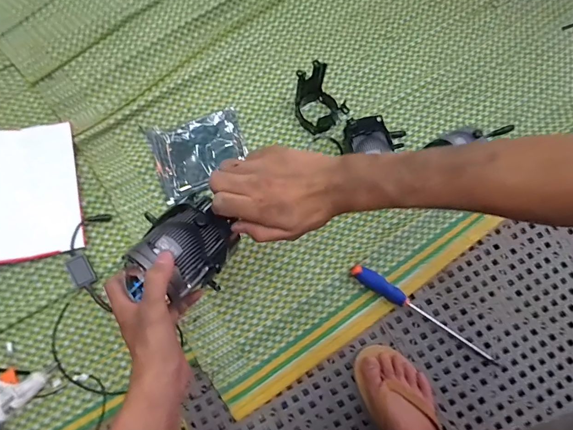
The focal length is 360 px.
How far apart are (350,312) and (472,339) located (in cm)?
21.6

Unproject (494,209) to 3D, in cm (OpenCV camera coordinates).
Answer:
(17.5, -0.3, 32.7)

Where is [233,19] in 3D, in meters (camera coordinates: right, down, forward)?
(-0.130, -0.461, 0.854)

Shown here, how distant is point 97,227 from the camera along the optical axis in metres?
0.68

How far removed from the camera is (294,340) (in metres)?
0.65

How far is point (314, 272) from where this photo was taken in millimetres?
682

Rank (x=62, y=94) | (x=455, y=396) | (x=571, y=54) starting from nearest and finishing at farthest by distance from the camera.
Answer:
(x=455, y=396)
(x=62, y=94)
(x=571, y=54)

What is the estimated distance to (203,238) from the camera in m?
0.39

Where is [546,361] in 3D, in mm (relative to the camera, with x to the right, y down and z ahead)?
(448, 257, 668)

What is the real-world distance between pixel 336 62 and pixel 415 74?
0.18 m

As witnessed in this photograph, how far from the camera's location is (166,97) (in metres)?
0.77

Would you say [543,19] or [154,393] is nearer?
[154,393]

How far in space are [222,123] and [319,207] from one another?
0.47 meters

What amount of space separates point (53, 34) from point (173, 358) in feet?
2.80

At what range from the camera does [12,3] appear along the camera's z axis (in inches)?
32.19

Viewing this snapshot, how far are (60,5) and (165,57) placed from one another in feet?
1.00

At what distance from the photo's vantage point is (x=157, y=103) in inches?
29.93

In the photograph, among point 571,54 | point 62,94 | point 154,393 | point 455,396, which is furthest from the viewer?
point 571,54

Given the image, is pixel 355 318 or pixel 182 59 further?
pixel 182 59

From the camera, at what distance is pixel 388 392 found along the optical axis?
1.952 ft

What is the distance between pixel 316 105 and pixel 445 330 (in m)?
0.52

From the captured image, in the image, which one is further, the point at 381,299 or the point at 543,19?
the point at 543,19

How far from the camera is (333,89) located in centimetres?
82.4
